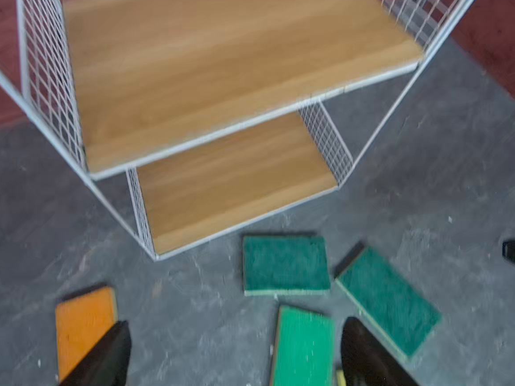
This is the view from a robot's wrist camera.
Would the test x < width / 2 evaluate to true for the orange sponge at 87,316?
yes
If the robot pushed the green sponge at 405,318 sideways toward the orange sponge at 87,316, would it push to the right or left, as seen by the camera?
left
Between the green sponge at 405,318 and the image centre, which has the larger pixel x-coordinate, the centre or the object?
the object
